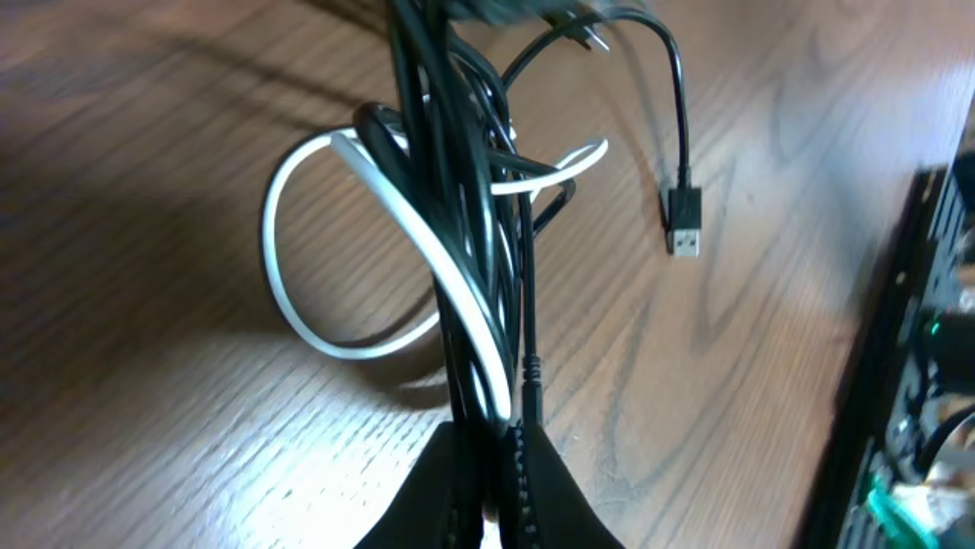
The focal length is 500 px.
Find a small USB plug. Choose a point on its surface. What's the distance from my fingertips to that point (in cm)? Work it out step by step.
Where the fingertips would meet: at (485, 450), depth ≈ 9.5 cm
Small USB plug: at (681, 195), depth ≈ 24.7 cm
Ahead = object depth − fingertip depth = 24.7 − 9.5 = 15.2 cm
Right of the fingertips ≈ 9.6 cm
Down from the fingertips ≈ -7.3 cm
Distance = √(ahead² + right² + down²) = √(15.2² + 9.6² + (-7.3)²) = 19.4 cm
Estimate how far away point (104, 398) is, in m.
0.118
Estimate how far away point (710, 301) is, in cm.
26.4
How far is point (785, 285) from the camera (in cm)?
31.2
